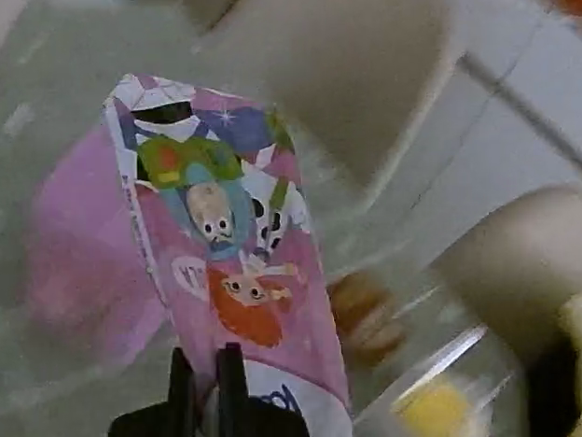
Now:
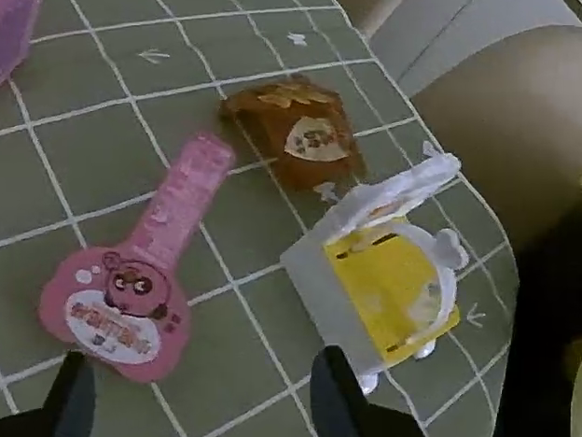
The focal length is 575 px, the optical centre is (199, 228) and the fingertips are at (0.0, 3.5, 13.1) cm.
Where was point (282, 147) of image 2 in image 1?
[353, 341]
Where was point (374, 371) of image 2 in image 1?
out of view
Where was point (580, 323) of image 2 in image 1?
[571, 423]
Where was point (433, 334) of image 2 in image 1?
out of view
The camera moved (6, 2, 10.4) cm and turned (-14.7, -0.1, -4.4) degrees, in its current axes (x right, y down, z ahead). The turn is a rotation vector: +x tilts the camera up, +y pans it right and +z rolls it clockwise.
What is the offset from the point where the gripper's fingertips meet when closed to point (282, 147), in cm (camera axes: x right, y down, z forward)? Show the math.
Match in image 1: (353, 341)
Lens distortion: too large to triangulate
Depth by eye ~ 24.8 cm
Right of the camera ~ 3.7 cm
Down from the camera ~ -3.6 cm
From the fingertips = (right, down, depth) - fingertips = (3.7, -3.6, 24.8) - (0.0, 3.5, 13.1) = (3.7, -7.1, 11.7) cm
Between the fingers? no
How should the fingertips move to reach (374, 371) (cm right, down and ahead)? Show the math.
Match in image 1: out of view, so can't triangulate
Depth by eye ~ 21.7 cm
Right of the camera ~ 7.0 cm
Down from the camera ~ 5.7 cm
From the fingertips = (right, down, depth) - fingertips = (7.0, 5.7, 21.7) - (0.0, 3.5, 13.1) = (7.0, 2.2, 8.6) cm
Between the fingers? no
